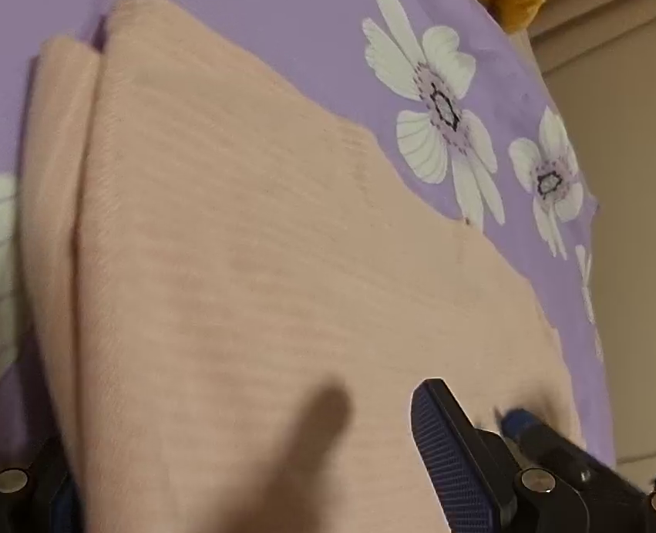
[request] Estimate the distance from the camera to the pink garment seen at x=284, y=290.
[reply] 143 millimeters.
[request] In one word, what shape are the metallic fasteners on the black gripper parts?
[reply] Round.
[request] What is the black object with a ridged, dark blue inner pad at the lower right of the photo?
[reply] It is a finger of the robot's gripper.
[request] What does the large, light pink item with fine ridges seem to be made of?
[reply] It seems to be made of a soft, ribbed fabric.
